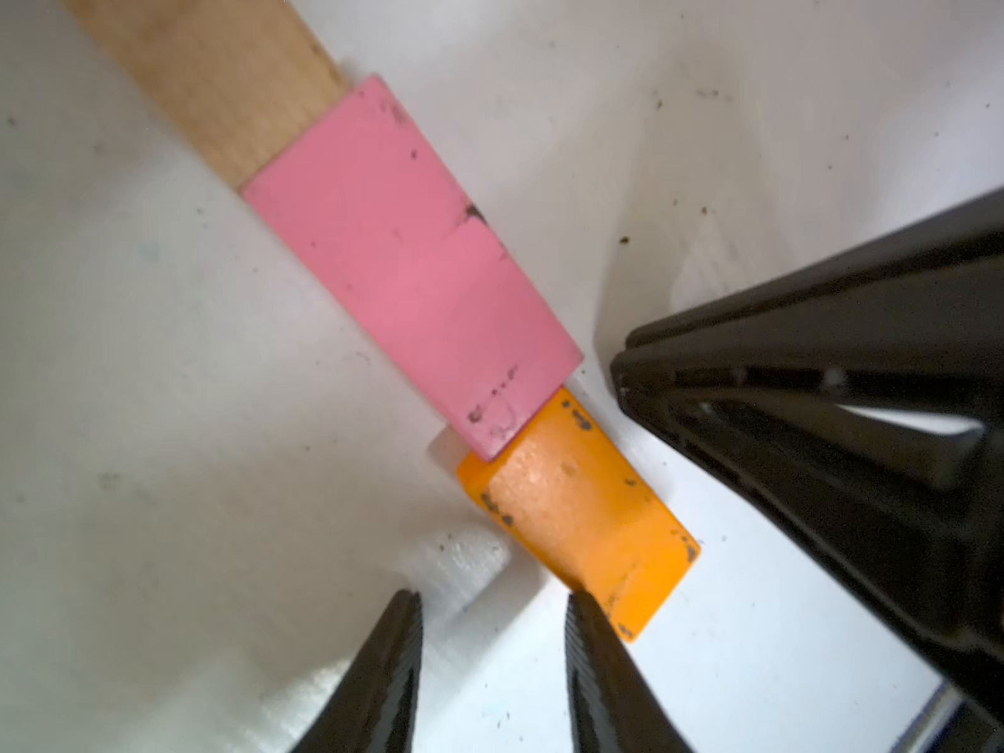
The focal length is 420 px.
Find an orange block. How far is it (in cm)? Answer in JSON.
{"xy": [563, 490], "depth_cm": 8.9}
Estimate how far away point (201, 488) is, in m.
0.075
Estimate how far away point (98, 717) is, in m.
0.076
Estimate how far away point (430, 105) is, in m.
0.078
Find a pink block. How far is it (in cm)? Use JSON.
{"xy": [357, 197], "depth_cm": 6.9}
